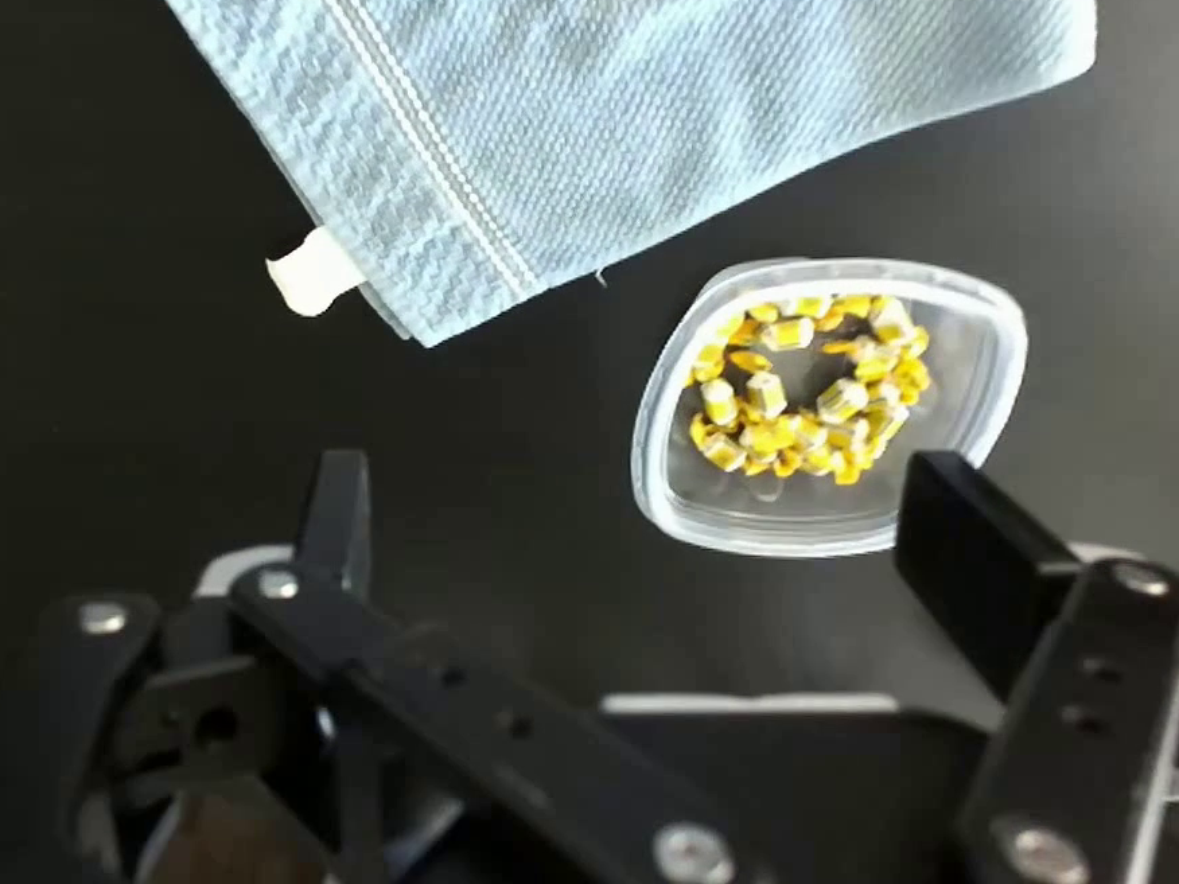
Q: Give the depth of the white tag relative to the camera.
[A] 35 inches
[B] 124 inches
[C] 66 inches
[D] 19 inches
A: [D]
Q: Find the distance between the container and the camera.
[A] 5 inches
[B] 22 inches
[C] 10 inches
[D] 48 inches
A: [B]
